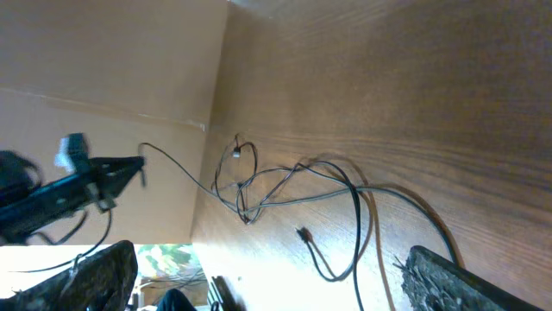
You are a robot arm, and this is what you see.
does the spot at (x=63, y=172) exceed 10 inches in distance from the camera yes
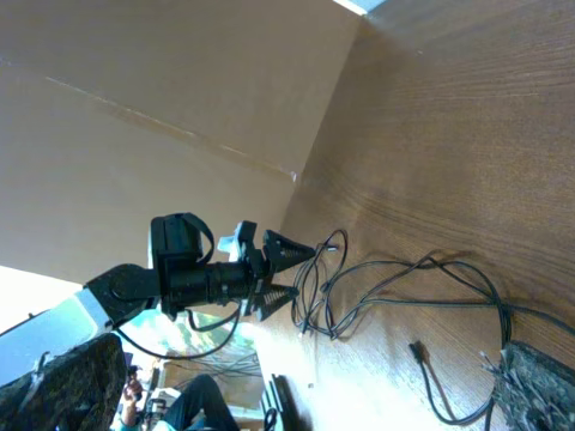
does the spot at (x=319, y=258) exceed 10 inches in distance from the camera yes
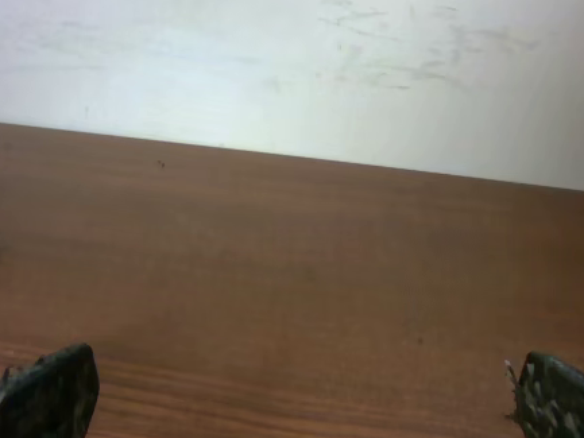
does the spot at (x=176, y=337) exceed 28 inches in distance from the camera no
